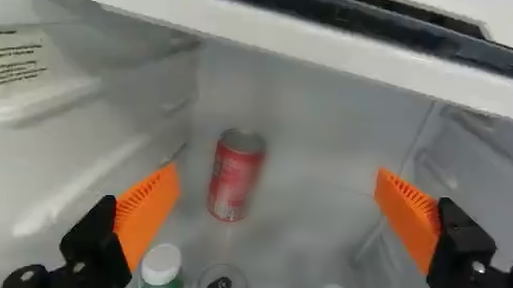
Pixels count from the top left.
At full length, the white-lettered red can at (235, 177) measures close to 0.113 metres.
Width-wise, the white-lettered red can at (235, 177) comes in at 0.054 metres.
